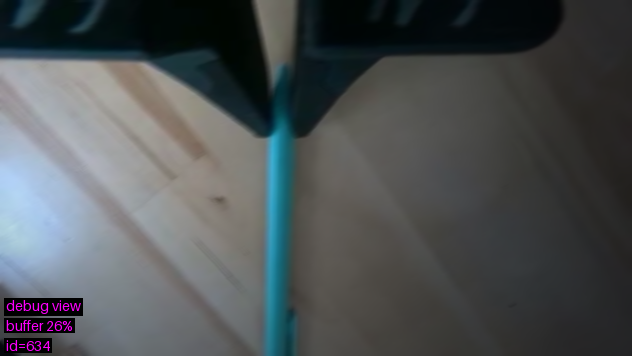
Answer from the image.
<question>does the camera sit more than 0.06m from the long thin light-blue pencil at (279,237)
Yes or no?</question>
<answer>Yes.</answer>
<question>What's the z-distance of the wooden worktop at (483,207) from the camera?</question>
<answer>About 0.105m.</answer>
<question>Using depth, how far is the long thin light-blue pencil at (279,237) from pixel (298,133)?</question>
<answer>About 0.035m.</answer>
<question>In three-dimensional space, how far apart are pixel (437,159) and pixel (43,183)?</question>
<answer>About 0.137m.</answer>
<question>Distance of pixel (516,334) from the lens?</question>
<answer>About 0.116m.</answer>
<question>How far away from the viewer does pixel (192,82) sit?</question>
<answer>About 0.069m.</answer>
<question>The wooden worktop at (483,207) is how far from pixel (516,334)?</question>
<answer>About 0.052m.</answer>
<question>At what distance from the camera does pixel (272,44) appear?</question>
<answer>About 0.097m.</answer>
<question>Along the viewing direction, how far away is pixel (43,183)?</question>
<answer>About 0.114m.</answer>
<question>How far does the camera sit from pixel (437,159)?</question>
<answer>About 0.102m.</answer>
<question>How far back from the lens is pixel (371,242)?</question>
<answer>About 0.111m.</answer>
